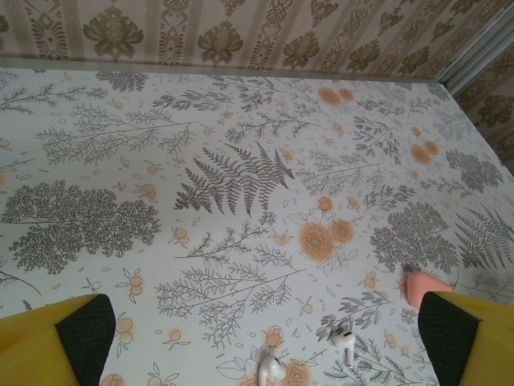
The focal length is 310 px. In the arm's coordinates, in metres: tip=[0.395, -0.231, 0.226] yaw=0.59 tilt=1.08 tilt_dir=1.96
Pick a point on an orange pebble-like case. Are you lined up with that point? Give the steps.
Orange pebble-like case: at (420, 281)
Where the gripper would land, going straight down: (178, 368)
Offset right in the image ≈ 0.261 m
Offset up in the image ≈ 0.092 m
Image right, in the arm's axes = (cos(yaw), sin(yaw)) = (cos(0.59), sin(0.59)) = (0.831, 0.556)
Image up, in the arm's axes = (-sin(yaw), cos(yaw)) = (-0.556, 0.831)
Move = offset right × image right + offset up × image up = 0.261 × (0.831, 0.556) + 0.092 × (-0.556, 0.831) = (0.166, 0.222) m
Goal = tip + move = (0.395, -0.231) + (0.166, 0.222) = (0.561, -0.009) m
Distance to move = √(0.166² + 0.222²) = 0.277 m
Lined up (within 0.02 m)? 0.277 ≥ 0.02, so no
